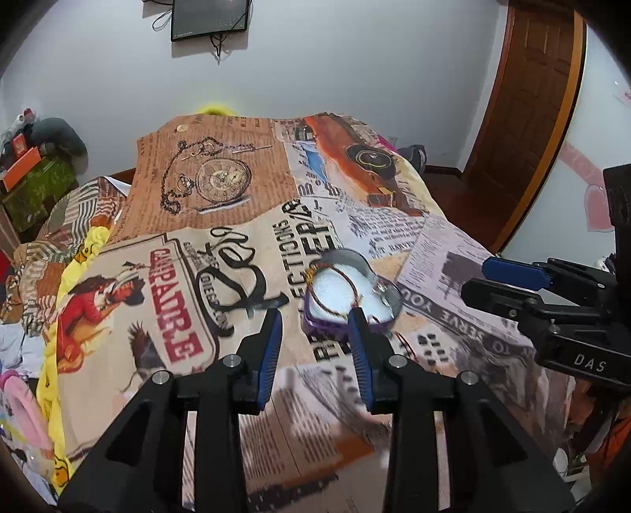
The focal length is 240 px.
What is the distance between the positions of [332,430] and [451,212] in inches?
68.71

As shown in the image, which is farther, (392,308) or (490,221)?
(490,221)

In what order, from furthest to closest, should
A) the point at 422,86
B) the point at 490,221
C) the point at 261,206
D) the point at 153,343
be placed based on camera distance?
the point at 490,221 > the point at 422,86 > the point at 261,206 > the point at 153,343

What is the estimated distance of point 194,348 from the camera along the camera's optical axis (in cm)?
21.0

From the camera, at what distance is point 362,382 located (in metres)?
0.08

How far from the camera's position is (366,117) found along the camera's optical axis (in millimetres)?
1402

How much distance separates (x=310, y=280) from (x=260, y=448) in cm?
15.7

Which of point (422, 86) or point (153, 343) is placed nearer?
point (153, 343)

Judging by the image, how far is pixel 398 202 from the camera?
1.910ft

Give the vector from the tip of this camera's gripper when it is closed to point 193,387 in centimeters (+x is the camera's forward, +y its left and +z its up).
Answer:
(-6.5, 4.1, -1.0)

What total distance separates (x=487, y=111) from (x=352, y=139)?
66.86 inches

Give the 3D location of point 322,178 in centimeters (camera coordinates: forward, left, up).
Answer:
(57.1, -1.5, 18.5)

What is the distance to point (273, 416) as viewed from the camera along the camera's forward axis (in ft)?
0.52

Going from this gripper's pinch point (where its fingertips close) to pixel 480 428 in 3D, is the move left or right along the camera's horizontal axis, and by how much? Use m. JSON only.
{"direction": "right", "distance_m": 0.046}

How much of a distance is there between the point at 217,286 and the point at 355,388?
0.19m

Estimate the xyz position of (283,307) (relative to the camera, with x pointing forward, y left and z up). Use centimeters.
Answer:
(23.9, 3.3, -5.3)

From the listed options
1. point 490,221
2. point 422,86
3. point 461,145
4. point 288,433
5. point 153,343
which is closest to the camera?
point 288,433

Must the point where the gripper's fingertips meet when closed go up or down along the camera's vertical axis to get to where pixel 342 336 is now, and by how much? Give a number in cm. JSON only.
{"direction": "down", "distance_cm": 4.3}

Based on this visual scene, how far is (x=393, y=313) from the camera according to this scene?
0.725 feet

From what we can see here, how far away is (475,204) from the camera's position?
168.3 cm

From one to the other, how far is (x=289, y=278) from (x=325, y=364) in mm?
105

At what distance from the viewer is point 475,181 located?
5.665 feet

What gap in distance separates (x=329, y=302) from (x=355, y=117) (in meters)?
1.52

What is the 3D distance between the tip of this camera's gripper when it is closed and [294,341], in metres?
0.10

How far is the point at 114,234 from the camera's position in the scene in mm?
366

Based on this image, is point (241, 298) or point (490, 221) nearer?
point (241, 298)

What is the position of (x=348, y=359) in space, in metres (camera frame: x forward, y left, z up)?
(0.209, -0.030, -0.097)
